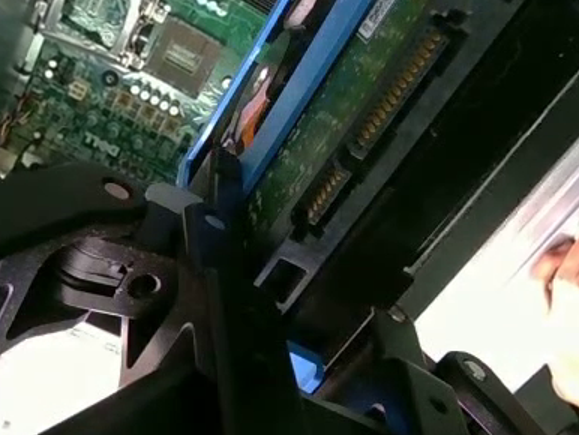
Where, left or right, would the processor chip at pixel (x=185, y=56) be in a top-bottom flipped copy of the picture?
left
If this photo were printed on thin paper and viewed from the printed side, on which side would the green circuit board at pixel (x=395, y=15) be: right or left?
right
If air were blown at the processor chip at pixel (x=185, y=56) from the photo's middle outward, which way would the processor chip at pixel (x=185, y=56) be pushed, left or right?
left
